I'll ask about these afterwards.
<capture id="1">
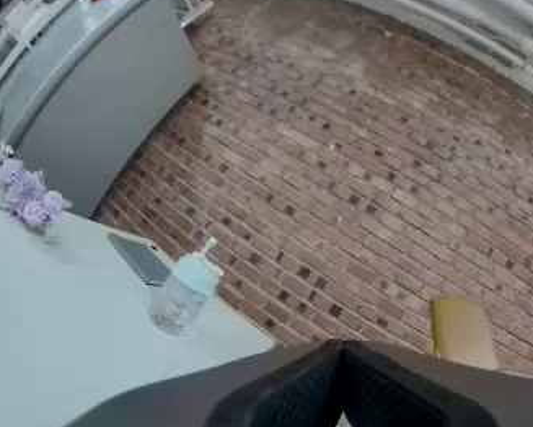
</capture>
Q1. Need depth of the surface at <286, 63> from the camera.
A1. Approximately 1.248 metres

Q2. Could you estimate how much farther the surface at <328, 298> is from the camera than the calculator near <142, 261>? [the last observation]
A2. Approximately 0.203 metres

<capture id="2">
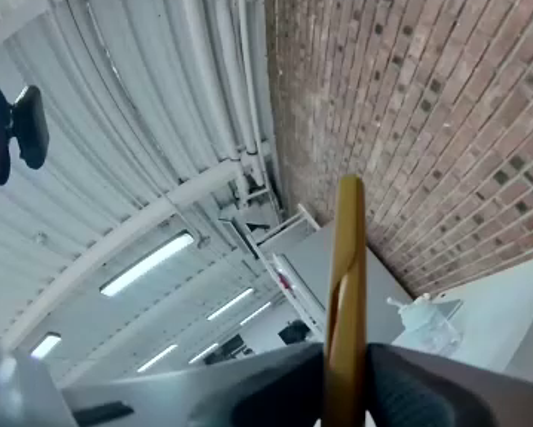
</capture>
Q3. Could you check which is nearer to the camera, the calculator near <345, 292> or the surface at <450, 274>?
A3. The calculator near <345, 292>

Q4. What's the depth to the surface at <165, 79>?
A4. Approximately 1.683 metres

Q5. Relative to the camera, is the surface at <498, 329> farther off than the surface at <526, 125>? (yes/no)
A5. No

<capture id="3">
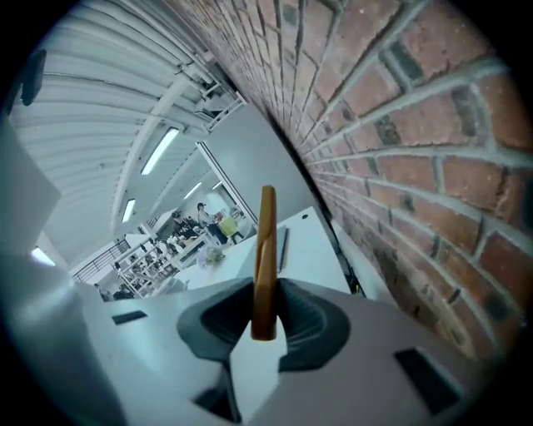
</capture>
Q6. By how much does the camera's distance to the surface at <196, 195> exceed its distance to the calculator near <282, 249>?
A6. Approximately 4.411 metres

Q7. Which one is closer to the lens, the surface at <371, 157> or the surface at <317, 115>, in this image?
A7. The surface at <371, 157>

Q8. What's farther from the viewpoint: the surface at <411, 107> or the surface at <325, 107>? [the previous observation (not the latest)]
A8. The surface at <325, 107>

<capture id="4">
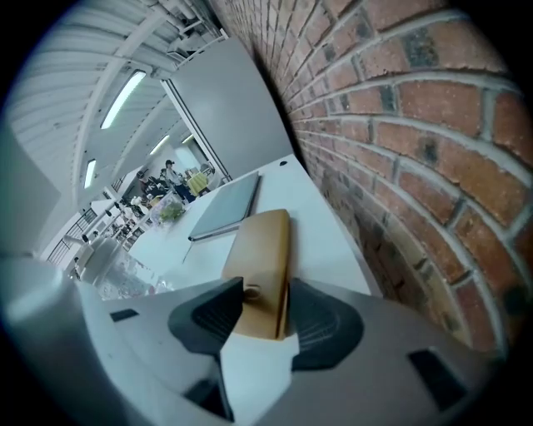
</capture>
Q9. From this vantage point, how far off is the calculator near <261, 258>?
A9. Approximately 0.125 metres

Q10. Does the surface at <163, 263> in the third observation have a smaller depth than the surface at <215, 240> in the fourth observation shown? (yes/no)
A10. No

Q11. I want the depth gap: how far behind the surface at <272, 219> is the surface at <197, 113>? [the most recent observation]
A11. Approximately 0.468 metres

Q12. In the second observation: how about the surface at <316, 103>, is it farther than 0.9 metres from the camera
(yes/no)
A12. Yes

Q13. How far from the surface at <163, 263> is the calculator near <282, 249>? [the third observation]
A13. Approximately 4.797 metres

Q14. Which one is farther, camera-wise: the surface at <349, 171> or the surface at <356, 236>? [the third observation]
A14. The surface at <356, 236>

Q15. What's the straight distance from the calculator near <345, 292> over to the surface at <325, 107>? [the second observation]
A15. Approximately 1.291 metres

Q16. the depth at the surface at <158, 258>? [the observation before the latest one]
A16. Approximately 3.300 metres

